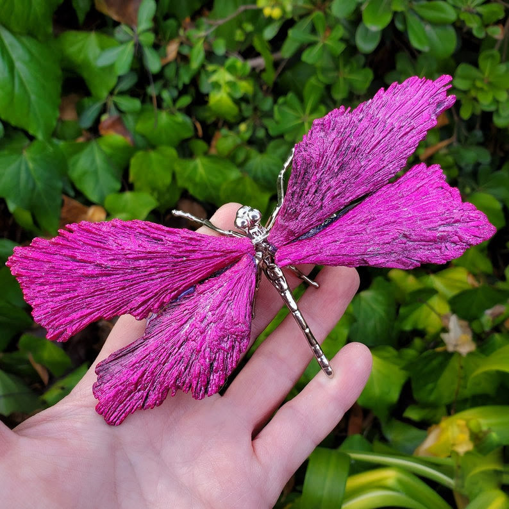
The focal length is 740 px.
Distance of the dried brown leaf at (458, 336) from the lens? I need it in cm.
30.6
How far off is the pink crystal wing at (115, 271) from whoever took this picture? I need it in cm.
25.1
Please give distance of the dragonfly figurine at (234, 260) from the dried brown leaf at (458, 336). I need it in cm.
10.5
is the dragonfly figurine further away than 59 centimeters from cam
nope
